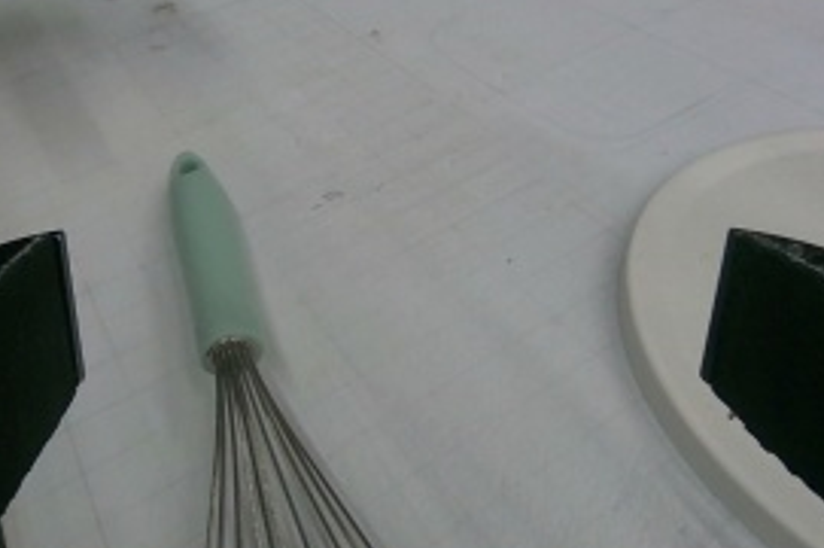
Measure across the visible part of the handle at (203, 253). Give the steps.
True size ≈ 2.7 cm
Opposite edges: (177, 260), (245, 244)
Apparent size = √((245 - 177)² + (260 - 244)²) = 70 px
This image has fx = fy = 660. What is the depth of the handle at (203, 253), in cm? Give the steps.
Depth = focal length · true size / apparent size = 660 · 2.7 / 70 = 25.5 cm
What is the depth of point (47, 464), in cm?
21.4
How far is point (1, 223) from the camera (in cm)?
30.7
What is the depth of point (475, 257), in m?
0.26
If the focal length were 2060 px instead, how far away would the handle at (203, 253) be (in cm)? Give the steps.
Depth = focal length · true size / apparent size = 2060 · 2.7 / 70 = 79.5 cm
